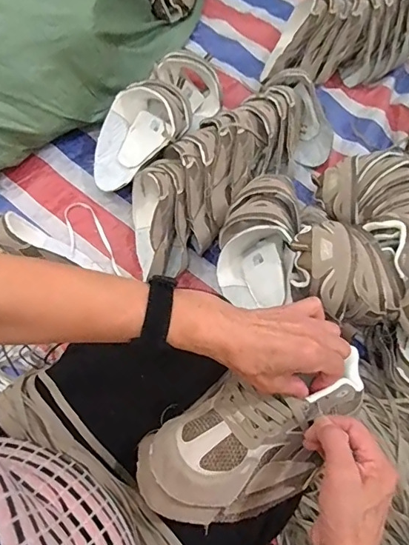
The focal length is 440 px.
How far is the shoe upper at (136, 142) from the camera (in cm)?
97.4
